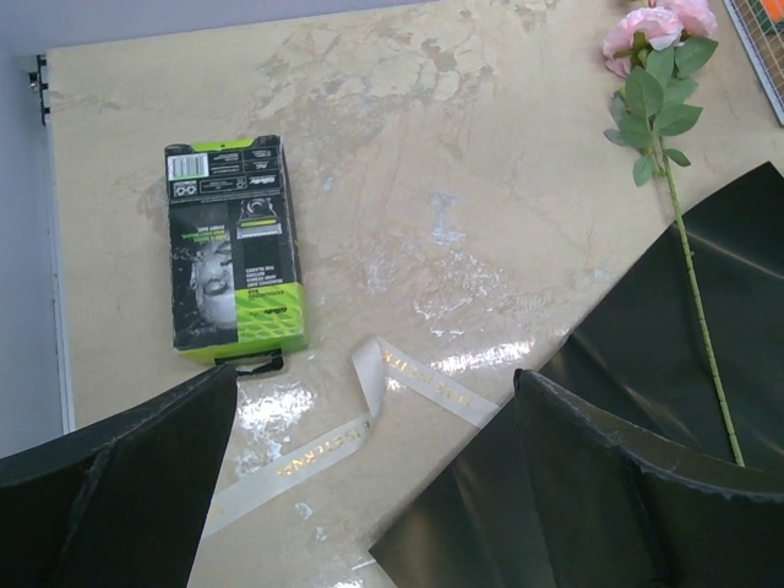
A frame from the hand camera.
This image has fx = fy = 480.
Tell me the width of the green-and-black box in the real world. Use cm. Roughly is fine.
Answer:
10cm
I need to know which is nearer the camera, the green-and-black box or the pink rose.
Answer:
The green-and-black box
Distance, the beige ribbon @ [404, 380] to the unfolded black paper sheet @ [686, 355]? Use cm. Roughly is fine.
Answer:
27cm
